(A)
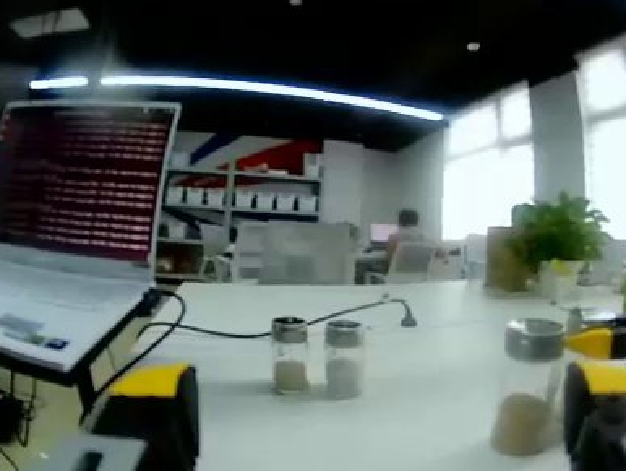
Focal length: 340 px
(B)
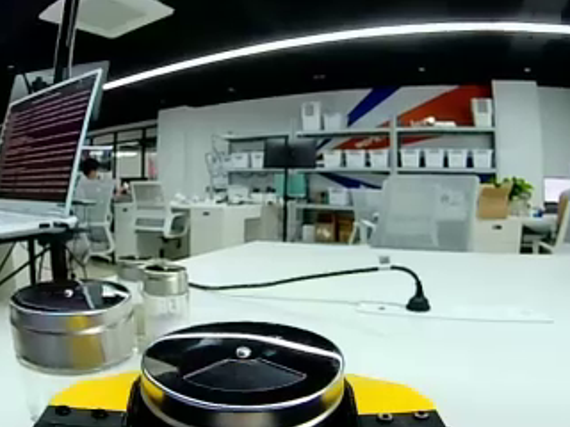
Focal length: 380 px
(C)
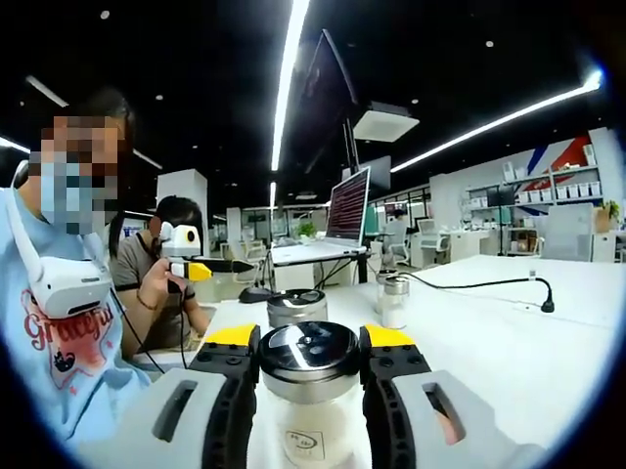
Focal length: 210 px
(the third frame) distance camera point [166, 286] About 1.1 feet
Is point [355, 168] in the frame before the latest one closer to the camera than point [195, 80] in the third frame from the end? No
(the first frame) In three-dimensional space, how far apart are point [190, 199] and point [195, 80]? About 6.9 feet
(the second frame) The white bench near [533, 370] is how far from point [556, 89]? About 18.3 feet
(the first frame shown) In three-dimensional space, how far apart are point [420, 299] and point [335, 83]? About 11.6 feet
